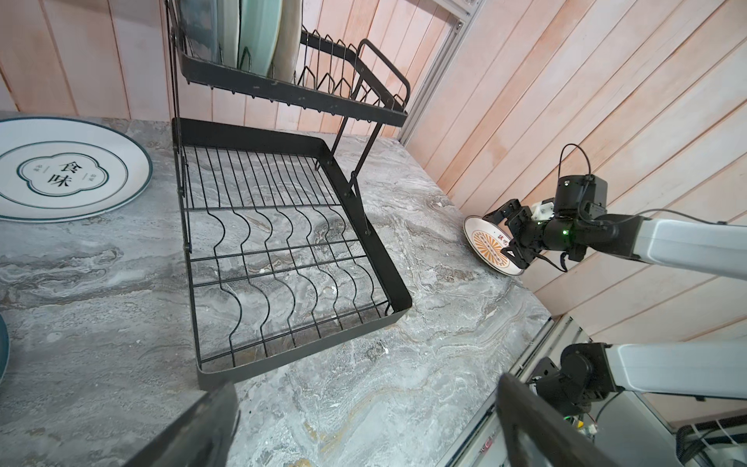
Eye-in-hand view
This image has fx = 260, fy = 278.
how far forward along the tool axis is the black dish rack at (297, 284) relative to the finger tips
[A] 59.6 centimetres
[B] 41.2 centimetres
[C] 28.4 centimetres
[C] 28.4 centimetres
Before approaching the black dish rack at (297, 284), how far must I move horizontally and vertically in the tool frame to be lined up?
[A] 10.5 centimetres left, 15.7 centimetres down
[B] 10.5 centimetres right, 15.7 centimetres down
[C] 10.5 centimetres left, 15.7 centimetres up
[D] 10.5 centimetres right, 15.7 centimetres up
[A] 10.5 centimetres left, 15.7 centimetres down
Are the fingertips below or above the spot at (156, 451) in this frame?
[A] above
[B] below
[A] above
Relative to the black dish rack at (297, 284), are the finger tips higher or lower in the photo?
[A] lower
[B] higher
[A] lower
